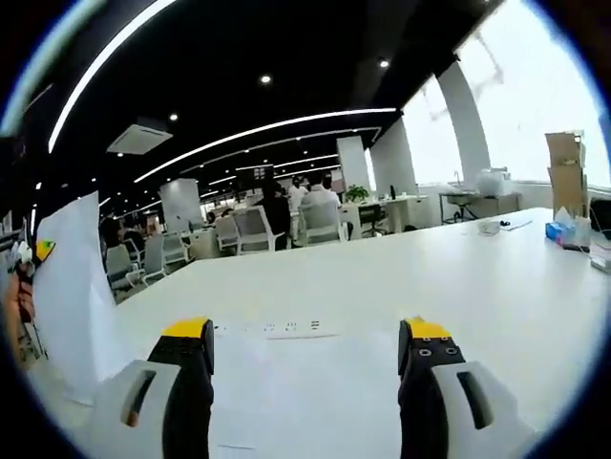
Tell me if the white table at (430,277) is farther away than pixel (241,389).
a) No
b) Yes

b

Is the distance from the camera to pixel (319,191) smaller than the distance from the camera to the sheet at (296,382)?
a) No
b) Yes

a

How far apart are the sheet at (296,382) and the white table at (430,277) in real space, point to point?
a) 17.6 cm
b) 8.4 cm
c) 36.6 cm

c

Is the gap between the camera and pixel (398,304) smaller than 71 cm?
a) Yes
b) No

a

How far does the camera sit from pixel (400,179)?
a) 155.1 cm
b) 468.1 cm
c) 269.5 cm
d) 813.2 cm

b

